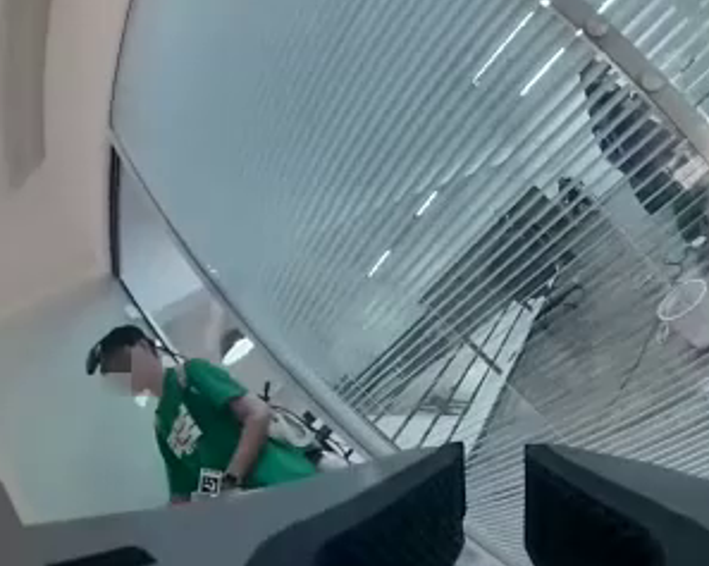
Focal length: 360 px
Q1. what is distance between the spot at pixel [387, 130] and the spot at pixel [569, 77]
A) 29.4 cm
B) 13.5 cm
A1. A) 29.4 cm

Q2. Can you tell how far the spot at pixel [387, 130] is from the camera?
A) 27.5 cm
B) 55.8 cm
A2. B) 55.8 cm

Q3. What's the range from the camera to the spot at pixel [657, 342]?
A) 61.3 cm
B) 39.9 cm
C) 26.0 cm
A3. B) 39.9 cm

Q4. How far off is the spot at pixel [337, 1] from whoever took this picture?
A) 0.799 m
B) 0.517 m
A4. B) 0.517 m

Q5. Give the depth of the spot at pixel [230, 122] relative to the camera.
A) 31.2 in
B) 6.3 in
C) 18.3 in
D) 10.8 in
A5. A) 31.2 in

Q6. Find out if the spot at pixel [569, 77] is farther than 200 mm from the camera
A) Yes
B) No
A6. A) Yes

